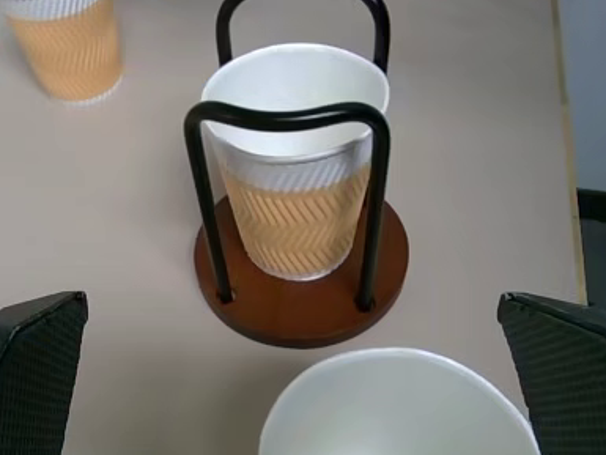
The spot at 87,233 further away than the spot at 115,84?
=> No
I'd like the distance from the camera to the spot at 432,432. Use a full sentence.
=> From where the picture was taken, the spot at 432,432 is about 0.207 m away.
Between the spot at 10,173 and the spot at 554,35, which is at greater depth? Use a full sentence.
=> Between the spot at 10,173 and the spot at 554,35, the greater distance from the camera belongs to the spot at 554,35.
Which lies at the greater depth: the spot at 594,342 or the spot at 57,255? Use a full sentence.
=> Checking the spot at 594,342 against the spot at 57,255, the farther from the camera turns out to be the spot at 57,255.
